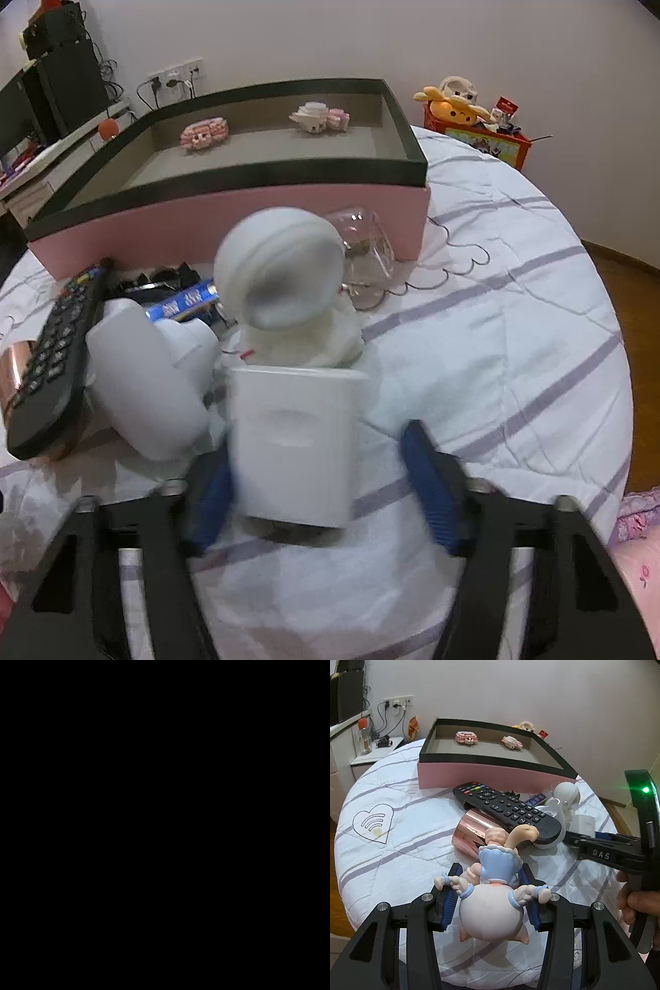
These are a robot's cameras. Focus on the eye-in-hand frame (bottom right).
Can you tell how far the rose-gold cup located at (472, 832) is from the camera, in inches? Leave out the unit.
5.7
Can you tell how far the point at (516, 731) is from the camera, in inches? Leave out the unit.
15.3
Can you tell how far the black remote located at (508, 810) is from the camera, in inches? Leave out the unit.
6.6
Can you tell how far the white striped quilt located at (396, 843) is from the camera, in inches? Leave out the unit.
5.9
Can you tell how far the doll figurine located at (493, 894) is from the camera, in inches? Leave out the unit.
3.2
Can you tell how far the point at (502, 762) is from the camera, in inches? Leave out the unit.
8.6
